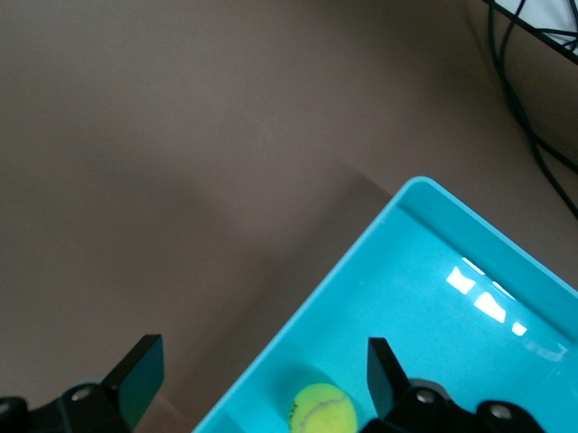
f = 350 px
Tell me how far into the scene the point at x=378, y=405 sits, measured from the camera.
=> 12.7 centimetres
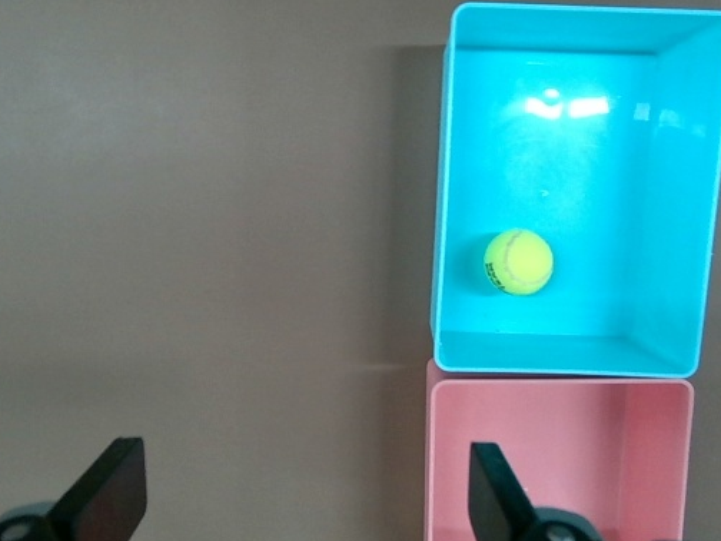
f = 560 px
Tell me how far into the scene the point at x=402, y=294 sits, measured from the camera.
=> 60.0 centimetres
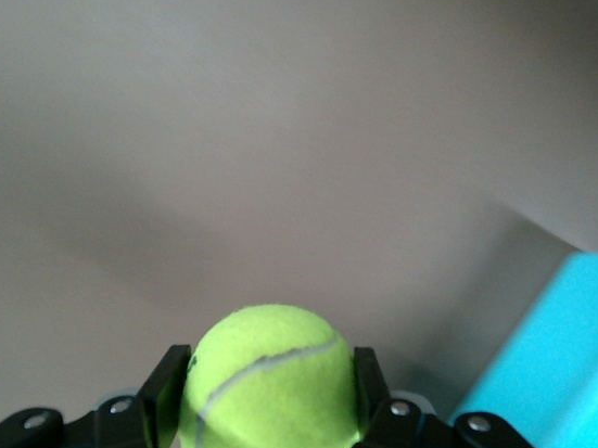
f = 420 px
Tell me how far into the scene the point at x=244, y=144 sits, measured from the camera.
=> 31.8 centimetres
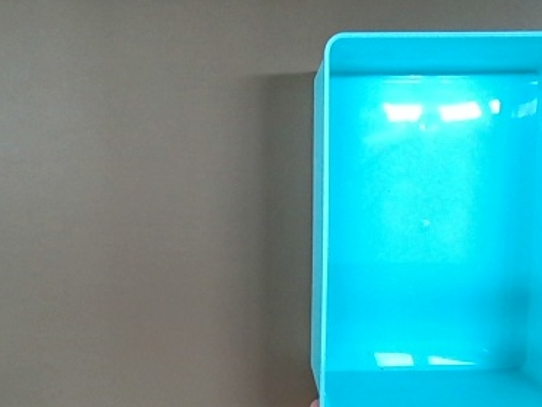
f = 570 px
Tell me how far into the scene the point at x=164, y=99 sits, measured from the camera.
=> 55.1 centimetres
